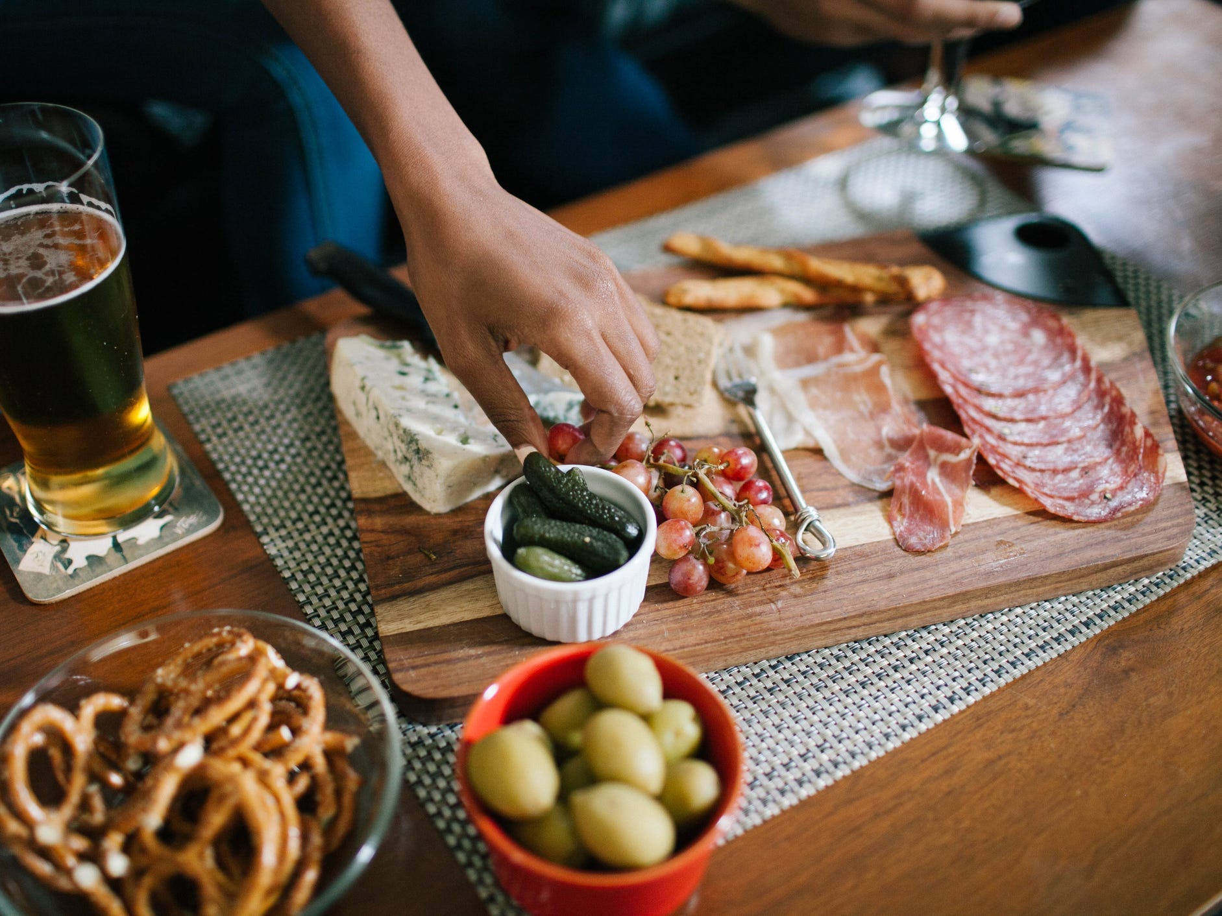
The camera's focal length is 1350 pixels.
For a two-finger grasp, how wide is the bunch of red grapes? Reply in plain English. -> That'd be about 6.4 centimetres.
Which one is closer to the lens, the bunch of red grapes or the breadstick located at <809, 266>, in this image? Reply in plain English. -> That's the bunch of red grapes.
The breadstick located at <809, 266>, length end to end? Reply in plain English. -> It comes to about 16.8 centimetres.
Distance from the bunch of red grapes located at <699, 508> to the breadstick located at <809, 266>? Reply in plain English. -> Approximately 21.8 centimetres.
